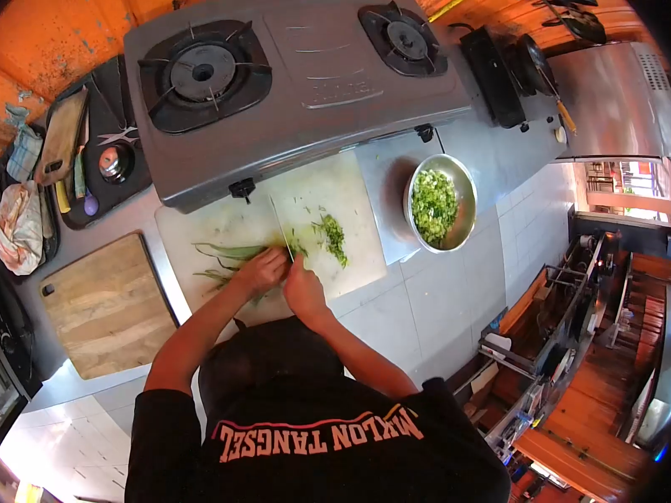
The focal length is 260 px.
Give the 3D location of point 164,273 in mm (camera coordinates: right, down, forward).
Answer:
(-369, 48, 467)

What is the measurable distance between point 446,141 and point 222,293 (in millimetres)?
820

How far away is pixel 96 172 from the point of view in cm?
35.8

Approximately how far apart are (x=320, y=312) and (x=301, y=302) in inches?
1.52

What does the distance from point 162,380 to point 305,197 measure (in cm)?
44.6

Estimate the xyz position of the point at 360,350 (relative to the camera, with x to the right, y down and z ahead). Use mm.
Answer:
(45, 173, 427)

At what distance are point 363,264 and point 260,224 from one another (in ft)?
0.852

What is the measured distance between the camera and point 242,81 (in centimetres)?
33.4

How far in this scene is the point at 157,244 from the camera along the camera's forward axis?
1.480 ft

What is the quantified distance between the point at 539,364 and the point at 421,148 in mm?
2134

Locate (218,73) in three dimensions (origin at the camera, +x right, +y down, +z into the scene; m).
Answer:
(-0.185, -0.290, 0.312)

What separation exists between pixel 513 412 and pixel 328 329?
200.0 cm

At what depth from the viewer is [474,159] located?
2.631ft

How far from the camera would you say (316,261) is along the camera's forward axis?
0.581 m

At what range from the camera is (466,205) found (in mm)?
677

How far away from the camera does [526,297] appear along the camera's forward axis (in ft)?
7.835

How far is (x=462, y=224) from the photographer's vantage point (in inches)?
27.46

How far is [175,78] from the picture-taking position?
0.291 metres
